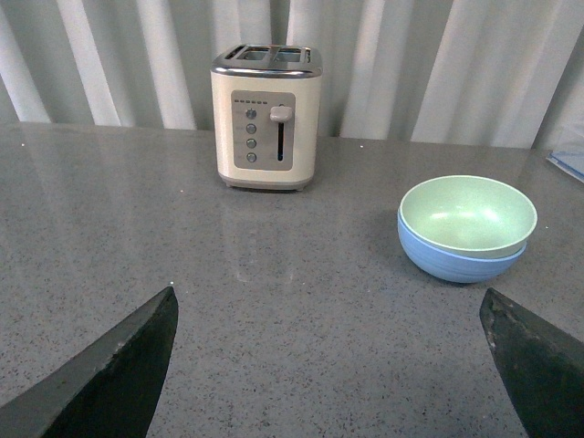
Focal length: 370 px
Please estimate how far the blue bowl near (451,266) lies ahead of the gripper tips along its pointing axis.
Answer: 0.218 m
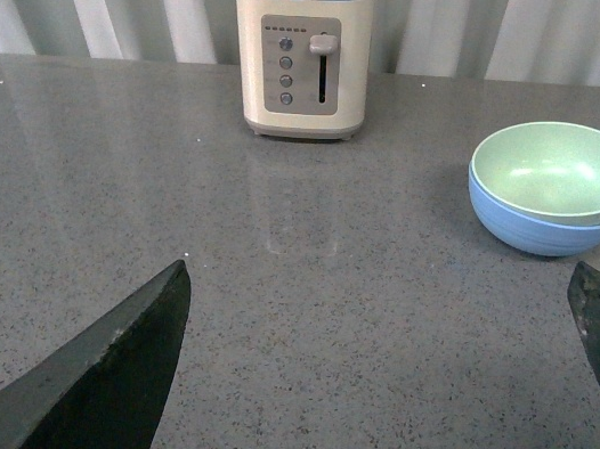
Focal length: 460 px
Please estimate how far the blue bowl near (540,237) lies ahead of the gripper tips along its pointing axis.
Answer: 0.217 m
